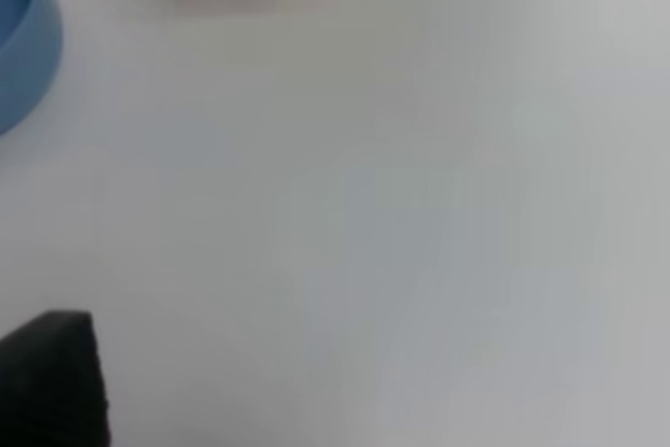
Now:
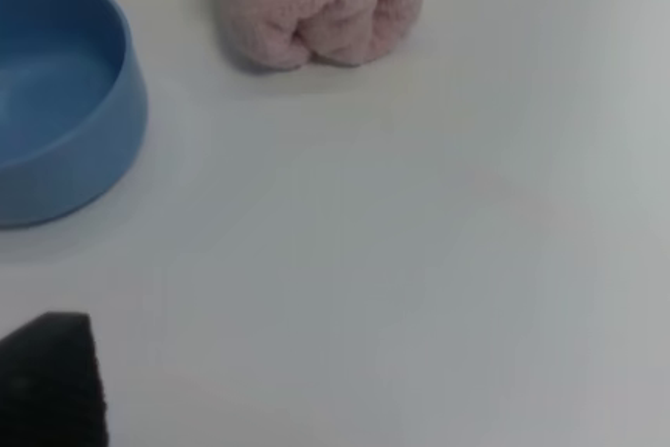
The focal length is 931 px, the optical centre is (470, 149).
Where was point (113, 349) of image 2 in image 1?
[37, 282]
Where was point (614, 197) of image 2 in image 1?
[540, 127]
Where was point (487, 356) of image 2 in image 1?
[412, 285]
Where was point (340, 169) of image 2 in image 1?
[266, 97]
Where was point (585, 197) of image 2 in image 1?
[512, 127]
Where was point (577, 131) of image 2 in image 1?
[506, 58]
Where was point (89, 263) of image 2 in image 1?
[7, 193]
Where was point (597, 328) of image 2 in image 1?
[519, 257]
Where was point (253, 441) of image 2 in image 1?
[181, 371]
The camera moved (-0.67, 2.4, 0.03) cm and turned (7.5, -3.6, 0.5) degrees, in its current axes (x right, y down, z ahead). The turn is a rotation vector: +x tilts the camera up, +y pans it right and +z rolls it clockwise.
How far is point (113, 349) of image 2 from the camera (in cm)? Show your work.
Same point in image 1: (37, 282)
Lens distortion: small
Corrected for the turn = (37, 282) rotated by (-7.5, 3.6, -0.5) degrees = (97, 408)
Disparity in y = 408 - 349 = 59 px
Pixels from centre = 408 - 149 = 259 px
Depth = (focal length × move down - pixels from centre × move ahead) / disparity = (931 × 2.4 - 259 × 0.03) / 59 = (2234.4 - 7.77) / 59 = 2226.63 / 59 = 37.7 cm
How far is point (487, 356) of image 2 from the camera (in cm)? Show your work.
Same point in image 1: (412, 285)
Lens distortion: small
Corrected for the turn = (412, 285) rotated by (-7.5, 3.6, -0.5) degrees = (472, 413)
Disparity in y = 413 - 356 = 57 px
Pixels from centre = 413 - 149 = 264 px
Depth = (focal length × move down - pixels from centre × move ahead) / disparity = (931 × 2.4 - 264 × 0.03) / 57 = (2234.4 - 7.92) / 57 = 2226.48 / 57 = 39.1 cm
